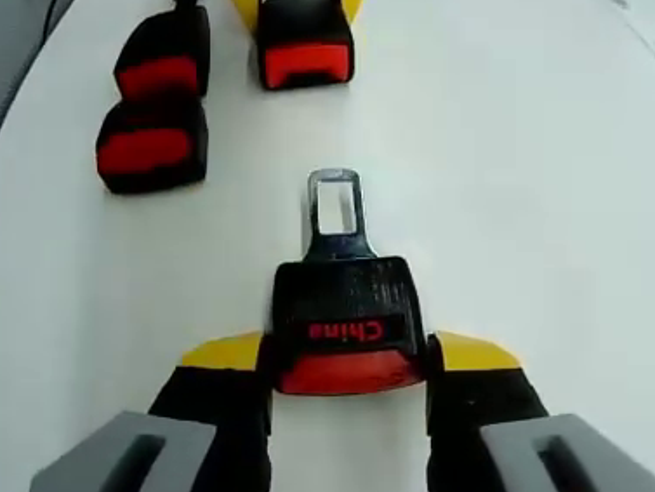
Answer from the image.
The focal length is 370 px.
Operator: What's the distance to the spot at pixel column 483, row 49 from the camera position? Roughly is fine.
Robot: About 21 cm
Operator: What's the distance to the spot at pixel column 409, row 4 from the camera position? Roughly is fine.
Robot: About 23 cm
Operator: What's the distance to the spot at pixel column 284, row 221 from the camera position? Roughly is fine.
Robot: About 16 cm
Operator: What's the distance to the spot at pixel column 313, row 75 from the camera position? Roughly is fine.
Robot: About 18 cm
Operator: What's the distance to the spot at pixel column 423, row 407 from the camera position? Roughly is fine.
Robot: About 13 cm
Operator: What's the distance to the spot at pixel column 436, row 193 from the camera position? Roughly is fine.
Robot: About 17 cm
